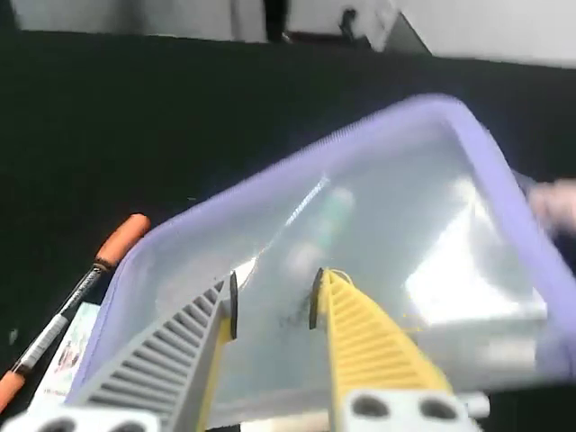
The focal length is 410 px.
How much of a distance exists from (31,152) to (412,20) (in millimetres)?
1027

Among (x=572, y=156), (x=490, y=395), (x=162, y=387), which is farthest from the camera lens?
(x=572, y=156)

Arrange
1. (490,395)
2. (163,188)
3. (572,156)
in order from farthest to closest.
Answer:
1. (572,156)
2. (163,188)
3. (490,395)

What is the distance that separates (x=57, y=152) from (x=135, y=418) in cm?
30.9

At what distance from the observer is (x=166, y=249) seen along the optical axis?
0.685 ft

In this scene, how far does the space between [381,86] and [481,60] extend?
150 millimetres

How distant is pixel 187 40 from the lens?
0.44 metres

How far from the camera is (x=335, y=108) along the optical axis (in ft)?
1.31

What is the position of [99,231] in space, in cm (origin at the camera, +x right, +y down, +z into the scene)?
(-12.3, 1.5, 28.4)

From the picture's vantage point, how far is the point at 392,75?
1.465 ft

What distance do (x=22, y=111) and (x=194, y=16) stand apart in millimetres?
319

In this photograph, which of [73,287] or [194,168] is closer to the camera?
[73,287]

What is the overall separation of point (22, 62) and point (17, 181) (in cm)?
15.2

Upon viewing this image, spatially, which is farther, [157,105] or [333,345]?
[157,105]

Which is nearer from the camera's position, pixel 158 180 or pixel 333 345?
pixel 333 345

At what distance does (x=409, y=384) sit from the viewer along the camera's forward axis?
0.07m

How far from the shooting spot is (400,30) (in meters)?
1.14

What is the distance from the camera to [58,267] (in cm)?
26.5

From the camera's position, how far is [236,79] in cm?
40.8

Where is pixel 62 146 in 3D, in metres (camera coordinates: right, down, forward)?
(-0.170, -0.051, 0.326)

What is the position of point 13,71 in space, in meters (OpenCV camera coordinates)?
(-0.241, -0.127, 0.374)

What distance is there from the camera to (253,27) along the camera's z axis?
24.68 inches

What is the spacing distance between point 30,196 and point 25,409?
0.481 ft
